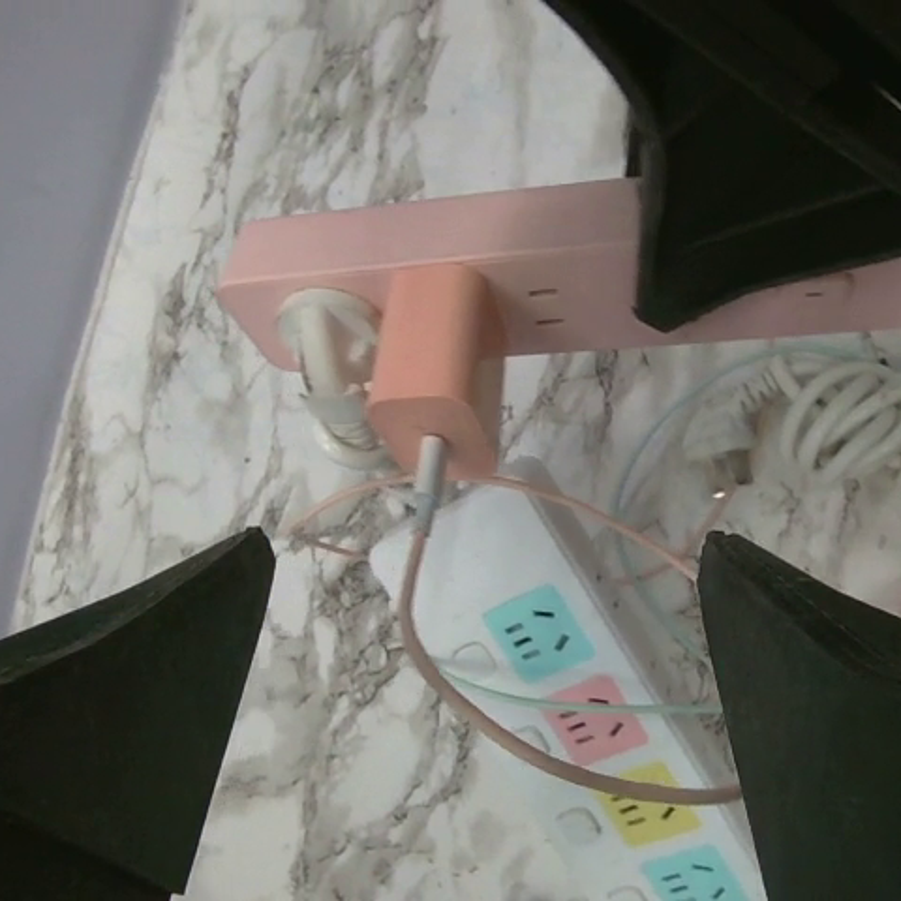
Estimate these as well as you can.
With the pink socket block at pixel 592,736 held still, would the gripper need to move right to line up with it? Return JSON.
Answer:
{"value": true}
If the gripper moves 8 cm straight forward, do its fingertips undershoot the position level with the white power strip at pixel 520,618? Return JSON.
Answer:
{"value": false}
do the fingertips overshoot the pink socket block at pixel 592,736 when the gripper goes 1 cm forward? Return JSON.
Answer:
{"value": false}
